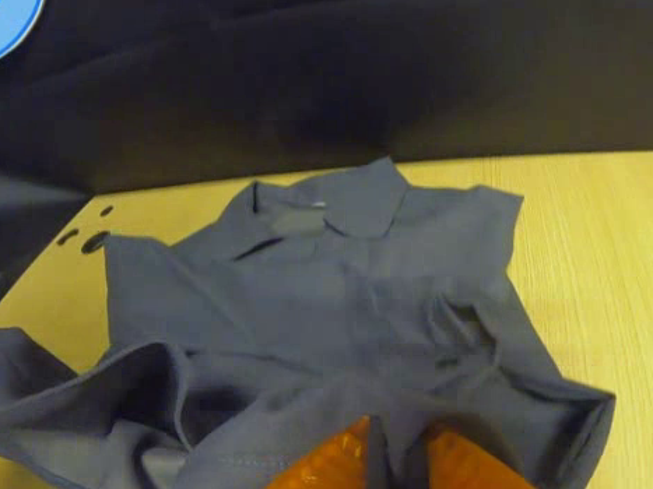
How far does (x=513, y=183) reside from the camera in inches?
17.84

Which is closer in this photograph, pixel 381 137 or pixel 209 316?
pixel 209 316

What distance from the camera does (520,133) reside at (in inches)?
17.52

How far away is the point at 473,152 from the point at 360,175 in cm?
13.6

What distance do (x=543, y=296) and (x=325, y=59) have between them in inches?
12.37

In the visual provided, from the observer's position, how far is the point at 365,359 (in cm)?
30.5

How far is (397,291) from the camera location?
34.7 cm

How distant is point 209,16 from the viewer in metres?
0.362

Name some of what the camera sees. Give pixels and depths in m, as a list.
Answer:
- collar (336, 206): 0.476 m

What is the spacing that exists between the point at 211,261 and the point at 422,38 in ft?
1.028

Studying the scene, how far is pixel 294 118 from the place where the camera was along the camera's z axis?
1.577 feet

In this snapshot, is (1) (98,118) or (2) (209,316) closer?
(2) (209,316)

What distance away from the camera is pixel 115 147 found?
22.61 inches

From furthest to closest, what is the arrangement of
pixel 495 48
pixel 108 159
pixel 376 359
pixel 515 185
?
pixel 108 159 → pixel 515 185 → pixel 495 48 → pixel 376 359

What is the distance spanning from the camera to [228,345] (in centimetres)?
34.4

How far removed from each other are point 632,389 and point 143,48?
554 mm

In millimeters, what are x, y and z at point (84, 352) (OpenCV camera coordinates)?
(-261, 129, 416)

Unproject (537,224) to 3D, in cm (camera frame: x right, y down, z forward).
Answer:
(20.1, -2.1, 39.4)
